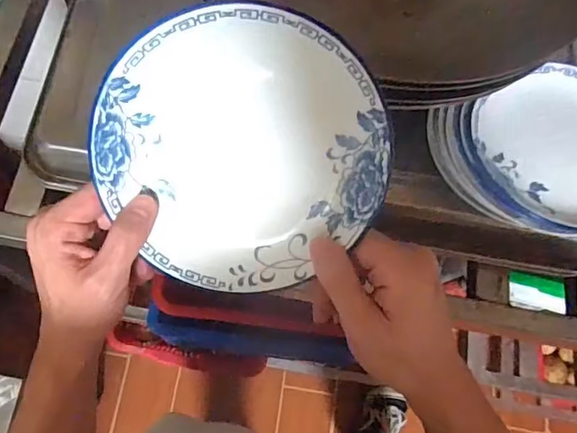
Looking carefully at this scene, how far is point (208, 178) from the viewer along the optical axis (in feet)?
0.99

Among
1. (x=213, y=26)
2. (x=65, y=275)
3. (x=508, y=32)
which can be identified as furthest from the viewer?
(x=508, y=32)

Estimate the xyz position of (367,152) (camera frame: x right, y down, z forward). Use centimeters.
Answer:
(4.2, -3.5, 28.2)

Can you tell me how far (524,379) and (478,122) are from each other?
2.162 ft

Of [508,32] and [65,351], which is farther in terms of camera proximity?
[508,32]

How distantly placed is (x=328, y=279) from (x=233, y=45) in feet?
0.46

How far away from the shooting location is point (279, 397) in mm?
1344

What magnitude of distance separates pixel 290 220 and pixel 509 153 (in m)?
0.23

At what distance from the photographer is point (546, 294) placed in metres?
0.70

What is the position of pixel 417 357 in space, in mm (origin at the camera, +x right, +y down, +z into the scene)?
(74, 83, 298)

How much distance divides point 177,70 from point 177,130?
0.04 m

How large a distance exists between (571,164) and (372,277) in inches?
10.00

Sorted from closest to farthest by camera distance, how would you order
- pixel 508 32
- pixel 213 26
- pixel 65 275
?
pixel 213 26 → pixel 65 275 → pixel 508 32

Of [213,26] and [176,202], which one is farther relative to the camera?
[176,202]

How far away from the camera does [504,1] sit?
43.9 cm

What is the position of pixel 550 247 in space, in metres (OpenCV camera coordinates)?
(0.251, 0.031, 0.511)

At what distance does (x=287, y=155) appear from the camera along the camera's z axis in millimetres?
298

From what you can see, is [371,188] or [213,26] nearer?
[213,26]

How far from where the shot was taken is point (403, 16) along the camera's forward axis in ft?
1.59

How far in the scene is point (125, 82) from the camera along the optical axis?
26.0 cm

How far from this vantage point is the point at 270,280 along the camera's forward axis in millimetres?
309

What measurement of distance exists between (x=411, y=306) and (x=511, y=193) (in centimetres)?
18.7

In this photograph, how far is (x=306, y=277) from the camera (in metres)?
0.30
